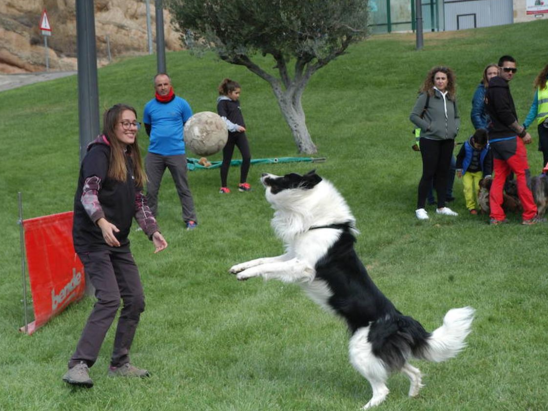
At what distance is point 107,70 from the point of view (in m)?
32.8

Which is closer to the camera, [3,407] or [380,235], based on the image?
[3,407]

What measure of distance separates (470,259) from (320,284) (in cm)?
441

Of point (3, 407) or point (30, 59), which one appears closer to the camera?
point (3, 407)

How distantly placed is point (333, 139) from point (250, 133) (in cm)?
257

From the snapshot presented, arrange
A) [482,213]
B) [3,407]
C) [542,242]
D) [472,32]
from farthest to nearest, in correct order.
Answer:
[472,32]
[482,213]
[542,242]
[3,407]

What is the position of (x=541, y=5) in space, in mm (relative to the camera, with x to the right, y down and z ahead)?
(17046, -12775, 45531)

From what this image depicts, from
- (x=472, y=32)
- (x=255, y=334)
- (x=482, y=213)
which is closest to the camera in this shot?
(x=255, y=334)

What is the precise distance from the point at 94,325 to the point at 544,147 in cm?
876

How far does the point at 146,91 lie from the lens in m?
26.2

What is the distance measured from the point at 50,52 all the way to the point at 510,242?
41.2 m

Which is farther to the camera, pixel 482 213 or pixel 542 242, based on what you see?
pixel 482 213

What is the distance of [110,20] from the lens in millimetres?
48311

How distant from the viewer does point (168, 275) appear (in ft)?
29.9

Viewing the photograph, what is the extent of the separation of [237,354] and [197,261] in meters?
3.49

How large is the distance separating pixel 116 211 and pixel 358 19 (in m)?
11.4

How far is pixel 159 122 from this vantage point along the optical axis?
1094 centimetres

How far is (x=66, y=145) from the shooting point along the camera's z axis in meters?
20.2

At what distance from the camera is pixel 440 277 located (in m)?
8.34

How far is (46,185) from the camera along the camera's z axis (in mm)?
15677

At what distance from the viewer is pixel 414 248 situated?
986cm

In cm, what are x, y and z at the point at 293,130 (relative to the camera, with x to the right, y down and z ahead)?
(46, -177, 1693)

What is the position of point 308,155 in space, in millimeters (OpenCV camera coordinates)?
(816, -1176, 16704)
